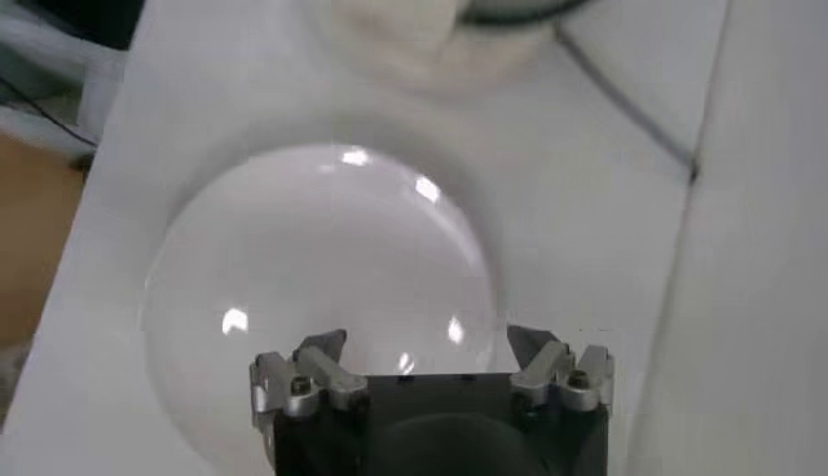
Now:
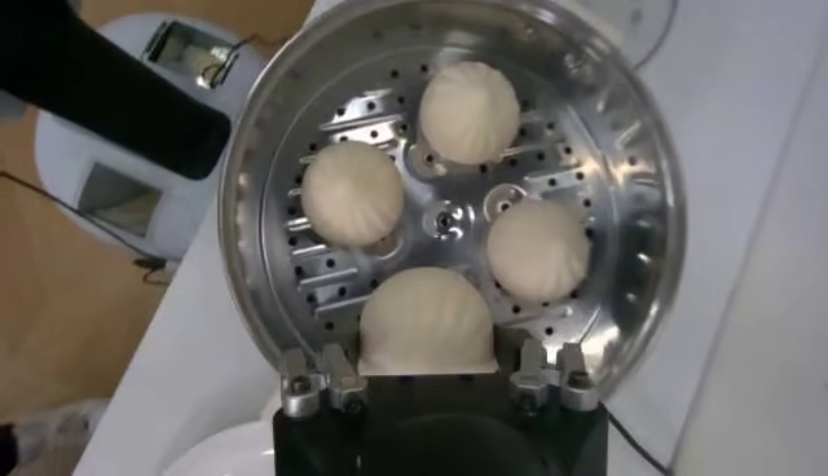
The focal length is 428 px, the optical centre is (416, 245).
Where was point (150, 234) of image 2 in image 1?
[83, 120]
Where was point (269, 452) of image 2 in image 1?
[293, 194]
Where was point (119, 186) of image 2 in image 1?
[28, 72]
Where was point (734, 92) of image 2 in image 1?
out of view
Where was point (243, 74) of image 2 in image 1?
out of view
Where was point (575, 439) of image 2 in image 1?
on the gripper
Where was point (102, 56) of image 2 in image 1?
out of view
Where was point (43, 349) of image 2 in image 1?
out of view
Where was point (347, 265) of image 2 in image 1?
out of view
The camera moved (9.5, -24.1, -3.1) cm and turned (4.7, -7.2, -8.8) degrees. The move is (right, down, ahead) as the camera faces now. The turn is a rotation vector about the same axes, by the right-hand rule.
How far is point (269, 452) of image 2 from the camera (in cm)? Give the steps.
In image 1: (293, 194)
Lens distortion: small
Corrected for the turn = (293, 194) rotated by (-4.7, 7.2, 8.8) degrees = (356, 217)
Parallax in y = 217 − 452 = -235 px
Pixels from centre = 217 − 245 = -28 px
Depth = (focal length × move down − pixels from centre × move ahead) / parallax = (428 × (-24.1) − (-28) × (-3.1)) / (-235) = (-10314.8 − 86.8) / (-235) = -10401.6 / (-235) = 44.3 cm
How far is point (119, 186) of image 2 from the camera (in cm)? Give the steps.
In image 1: (28, 72)
Lens distortion: small
Corrected for the turn = (28, 72) rotated by (-4.7, 7.2, 8.8) degrees = (150, 79)
Parallax in y = 79 − 186 = -107 px
Pixels from centre = 79 − 245 = -166 px
Depth = (focal length × move down − pixels from centre × move ahead) / parallax = (428 × (-24.1) − (-166) × (-3.1)) / (-107) = (-10314.8 − 514.6) / (-107) = -10829.4 / (-107) = 101.2 cm
